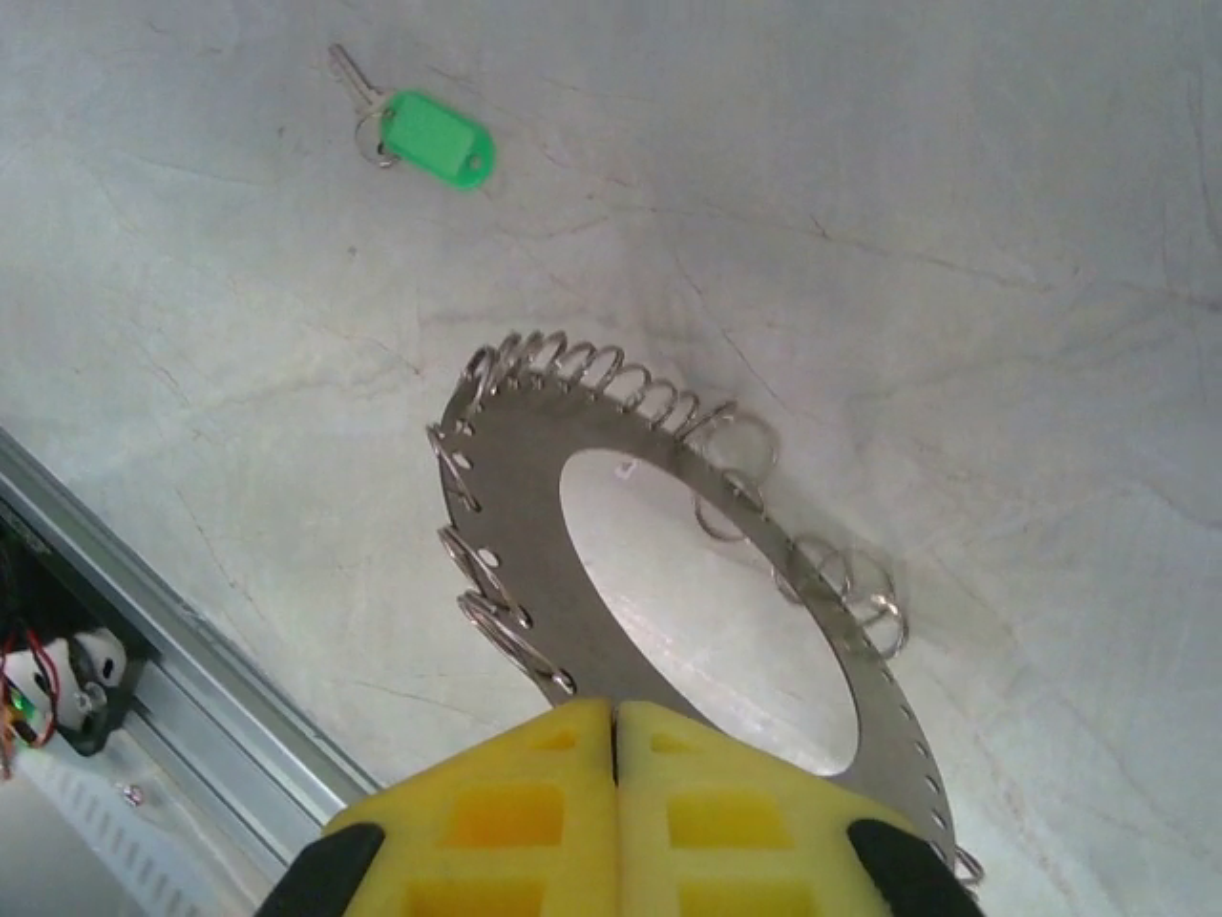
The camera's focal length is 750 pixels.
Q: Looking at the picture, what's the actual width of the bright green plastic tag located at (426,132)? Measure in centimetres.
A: About 2 cm.
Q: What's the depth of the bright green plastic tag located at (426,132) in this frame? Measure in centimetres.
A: About 26 cm.
